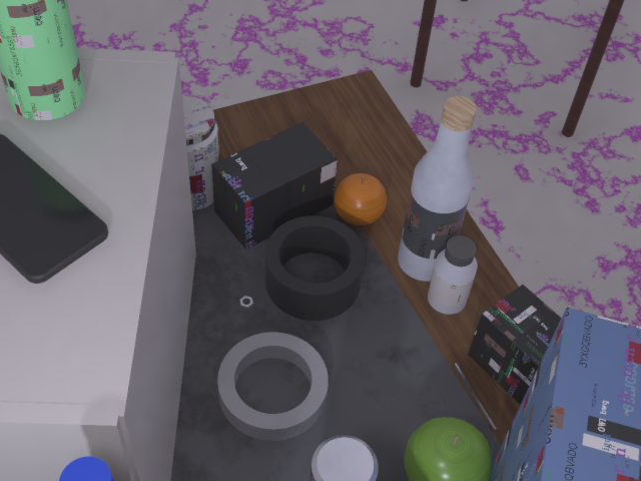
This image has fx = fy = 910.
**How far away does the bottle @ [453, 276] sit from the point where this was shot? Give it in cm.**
Its depth is about 92.2 centimeters.

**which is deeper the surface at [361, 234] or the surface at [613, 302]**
The surface at [613, 302] is the more distant one.

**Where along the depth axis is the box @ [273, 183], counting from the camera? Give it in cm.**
I'd say 96.6 centimeters.

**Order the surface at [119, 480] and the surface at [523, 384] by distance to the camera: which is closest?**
The surface at [119, 480] is closer.

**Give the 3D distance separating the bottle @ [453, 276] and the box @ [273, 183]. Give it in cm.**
Best guess: 21.3 centimeters.

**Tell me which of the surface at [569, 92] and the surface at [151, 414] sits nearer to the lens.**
That's the surface at [151, 414].

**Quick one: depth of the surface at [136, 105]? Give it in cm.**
Roughly 74.6 centimeters.

